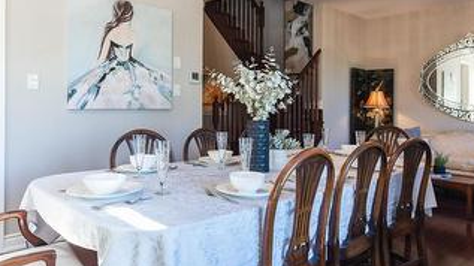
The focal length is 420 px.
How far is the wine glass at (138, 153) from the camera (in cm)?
210.9
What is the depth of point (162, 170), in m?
1.74
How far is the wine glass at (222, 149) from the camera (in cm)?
247.9
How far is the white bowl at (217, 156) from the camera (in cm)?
257.0
